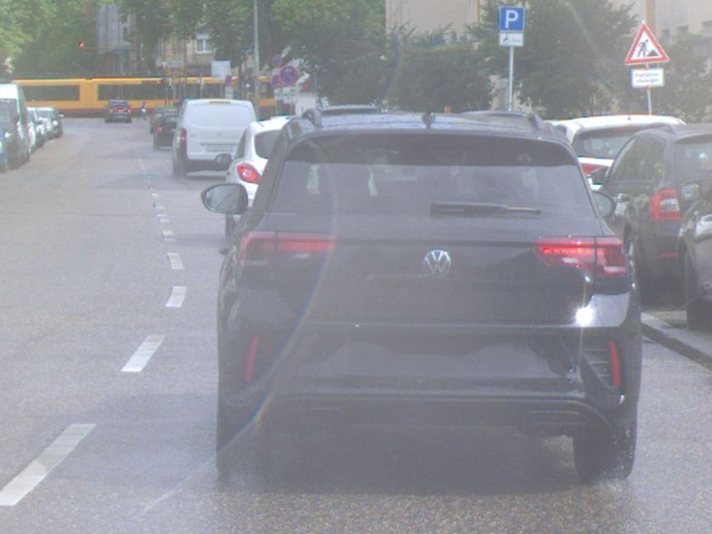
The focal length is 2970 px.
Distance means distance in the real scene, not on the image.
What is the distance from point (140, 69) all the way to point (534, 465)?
2.17 m

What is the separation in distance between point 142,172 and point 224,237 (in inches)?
15.9

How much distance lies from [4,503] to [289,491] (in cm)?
119

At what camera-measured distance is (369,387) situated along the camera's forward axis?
11.6 metres

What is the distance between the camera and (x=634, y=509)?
463 inches

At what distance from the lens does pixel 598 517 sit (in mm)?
11541

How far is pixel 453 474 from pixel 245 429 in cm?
83

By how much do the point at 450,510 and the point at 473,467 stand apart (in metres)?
0.31

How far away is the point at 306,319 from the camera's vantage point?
11.5 metres

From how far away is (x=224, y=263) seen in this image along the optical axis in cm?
1151

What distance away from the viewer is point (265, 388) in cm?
1164

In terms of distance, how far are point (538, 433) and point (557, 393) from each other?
0.19 metres

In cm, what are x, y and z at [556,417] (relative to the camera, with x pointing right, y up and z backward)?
(77, -58, -1149)

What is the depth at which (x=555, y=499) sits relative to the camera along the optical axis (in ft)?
38.2

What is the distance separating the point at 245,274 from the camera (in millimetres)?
11594

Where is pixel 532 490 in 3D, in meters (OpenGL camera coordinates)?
(0.72, -0.90, -12.10)

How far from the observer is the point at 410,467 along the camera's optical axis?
11537 millimetres

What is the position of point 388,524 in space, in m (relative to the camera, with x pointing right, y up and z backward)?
(0.12, -0.99, -11.49)
